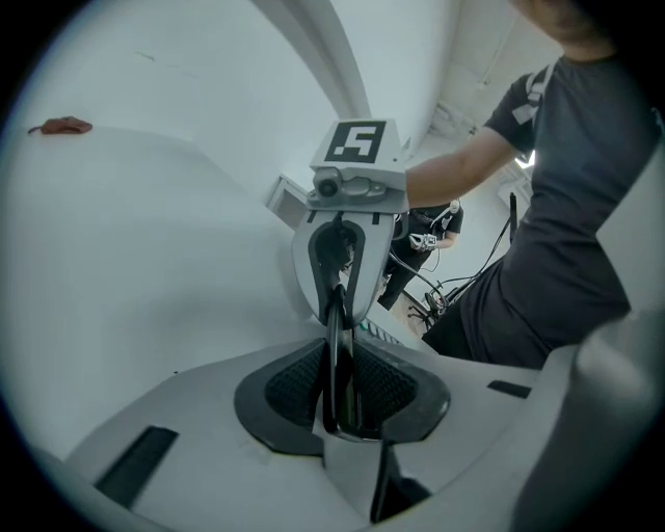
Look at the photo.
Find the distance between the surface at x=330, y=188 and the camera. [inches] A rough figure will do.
5 inches
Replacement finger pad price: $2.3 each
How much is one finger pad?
$2.3
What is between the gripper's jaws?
A thin, dark, shiny object
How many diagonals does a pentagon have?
A pentagon has five diagonals.
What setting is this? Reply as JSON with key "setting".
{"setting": "indoor room with white walls"}
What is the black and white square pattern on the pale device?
A fiducial marker
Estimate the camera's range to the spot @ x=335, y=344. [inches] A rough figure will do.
4 inches
